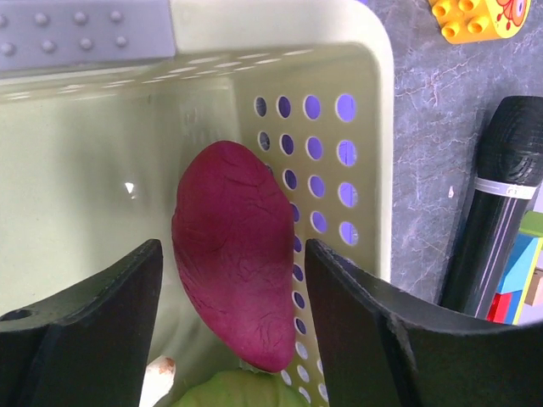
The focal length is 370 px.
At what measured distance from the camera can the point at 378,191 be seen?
121 millimetres

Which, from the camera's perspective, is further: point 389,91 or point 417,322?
point 389,91

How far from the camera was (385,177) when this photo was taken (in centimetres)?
12.1

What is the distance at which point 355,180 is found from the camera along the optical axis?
12.6 cm

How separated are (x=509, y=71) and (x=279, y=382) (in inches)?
11.32

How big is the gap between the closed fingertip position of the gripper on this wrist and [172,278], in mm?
48

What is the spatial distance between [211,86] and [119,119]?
0.04m

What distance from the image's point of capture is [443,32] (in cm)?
24.0

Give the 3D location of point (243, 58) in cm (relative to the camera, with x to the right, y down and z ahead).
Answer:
(-0.8, -4.1, 10.4)

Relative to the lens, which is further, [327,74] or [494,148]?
[494,148]

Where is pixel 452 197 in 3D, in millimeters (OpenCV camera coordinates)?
(140, -4, 298)

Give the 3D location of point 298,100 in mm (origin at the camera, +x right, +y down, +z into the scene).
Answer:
(9, -37, 134)

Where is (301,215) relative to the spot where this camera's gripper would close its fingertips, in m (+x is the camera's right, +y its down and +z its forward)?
(0.028, -0.012, 0.003)

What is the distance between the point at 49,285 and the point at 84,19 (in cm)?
12.0

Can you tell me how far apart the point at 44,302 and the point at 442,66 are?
0.27m

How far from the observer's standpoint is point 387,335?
0.07 m

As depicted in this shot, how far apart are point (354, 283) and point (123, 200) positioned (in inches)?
4.12

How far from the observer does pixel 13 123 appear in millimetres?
124

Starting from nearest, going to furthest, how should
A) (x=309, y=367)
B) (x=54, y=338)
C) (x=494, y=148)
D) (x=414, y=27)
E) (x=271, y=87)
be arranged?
(x=54, y=338) → (x=271, y=87) → (x=309, y=367) → (x=414, y=27) → (x=494, y=148)

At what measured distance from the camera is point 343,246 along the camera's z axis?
0.454 feet

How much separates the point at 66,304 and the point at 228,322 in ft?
0.24

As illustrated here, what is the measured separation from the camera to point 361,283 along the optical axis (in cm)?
9.8

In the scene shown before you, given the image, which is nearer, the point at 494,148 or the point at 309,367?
the point at 309,367

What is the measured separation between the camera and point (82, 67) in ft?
0.22

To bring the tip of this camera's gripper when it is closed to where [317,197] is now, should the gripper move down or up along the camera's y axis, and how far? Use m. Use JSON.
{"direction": "up", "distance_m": 0.019}

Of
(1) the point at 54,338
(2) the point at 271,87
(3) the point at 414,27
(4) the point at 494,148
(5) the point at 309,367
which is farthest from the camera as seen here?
(4) the point at 494,148

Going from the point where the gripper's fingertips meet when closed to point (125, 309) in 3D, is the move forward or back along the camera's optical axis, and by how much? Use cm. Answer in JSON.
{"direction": "back", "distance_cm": 5.5}
